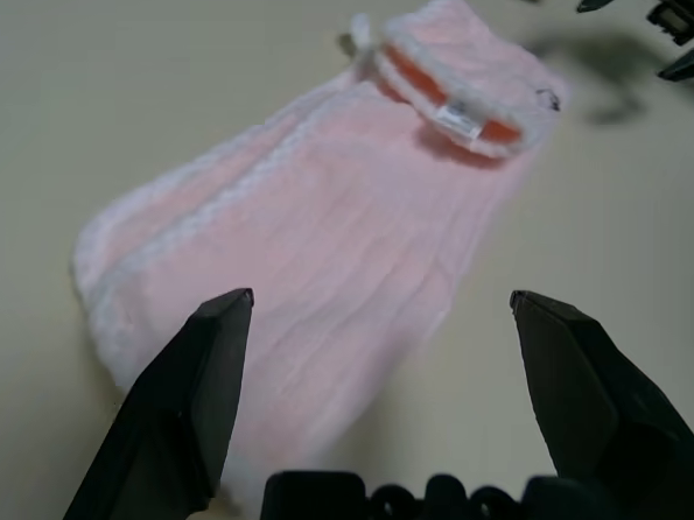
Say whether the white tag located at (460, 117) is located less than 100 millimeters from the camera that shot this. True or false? False
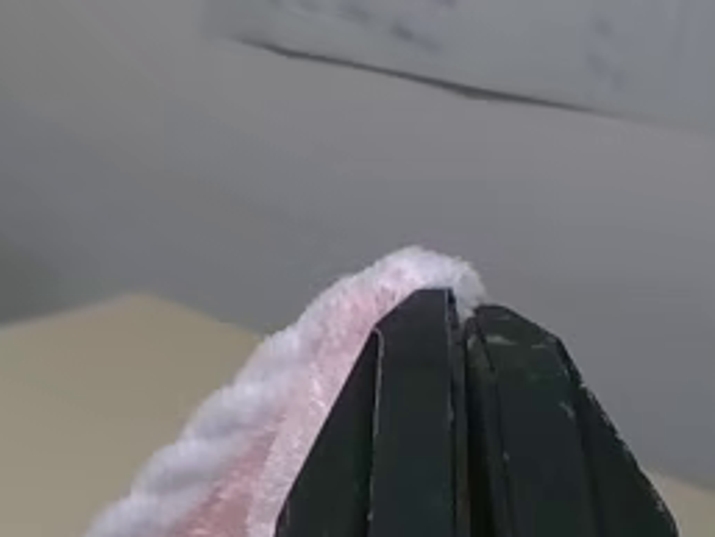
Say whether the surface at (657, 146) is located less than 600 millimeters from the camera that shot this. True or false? False
